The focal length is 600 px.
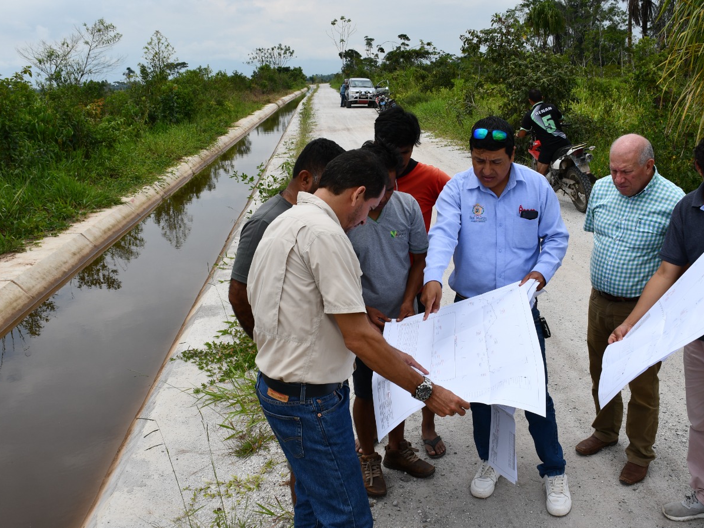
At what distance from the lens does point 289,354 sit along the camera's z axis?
1850 mm

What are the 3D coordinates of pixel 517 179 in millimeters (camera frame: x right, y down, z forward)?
(699, -359, 2481)

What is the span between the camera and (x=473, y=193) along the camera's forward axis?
255 centimetres

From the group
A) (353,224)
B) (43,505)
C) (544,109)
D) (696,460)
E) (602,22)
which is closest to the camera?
(353,224)

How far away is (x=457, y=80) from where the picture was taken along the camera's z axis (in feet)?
72.5

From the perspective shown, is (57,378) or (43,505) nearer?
(43,505)

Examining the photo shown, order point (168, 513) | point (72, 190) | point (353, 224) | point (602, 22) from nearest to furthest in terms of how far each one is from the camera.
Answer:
point (353, 224) → point (168, 513) → point (72, 190) → point (602, 22)

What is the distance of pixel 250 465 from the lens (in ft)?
10.5

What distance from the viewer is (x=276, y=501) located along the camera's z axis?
112 inches

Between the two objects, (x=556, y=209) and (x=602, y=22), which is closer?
(x=556, y=209)

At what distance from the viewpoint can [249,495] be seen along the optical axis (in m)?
2.93

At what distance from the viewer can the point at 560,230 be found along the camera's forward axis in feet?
8.22

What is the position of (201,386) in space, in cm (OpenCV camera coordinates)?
(-102, 84, 418)

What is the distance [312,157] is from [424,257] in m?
0.69

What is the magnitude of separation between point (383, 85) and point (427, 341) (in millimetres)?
30160

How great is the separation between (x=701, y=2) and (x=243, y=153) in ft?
46.0

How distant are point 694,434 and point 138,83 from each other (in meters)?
19.0

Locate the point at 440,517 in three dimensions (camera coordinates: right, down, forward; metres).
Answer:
(0.40, 1.13, 2.65)

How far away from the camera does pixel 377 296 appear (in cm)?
263

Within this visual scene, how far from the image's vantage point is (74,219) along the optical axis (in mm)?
8985

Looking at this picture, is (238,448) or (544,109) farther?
(544,109)

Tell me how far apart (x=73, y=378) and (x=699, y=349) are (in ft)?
15.4

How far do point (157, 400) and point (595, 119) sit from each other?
9185 millimetres
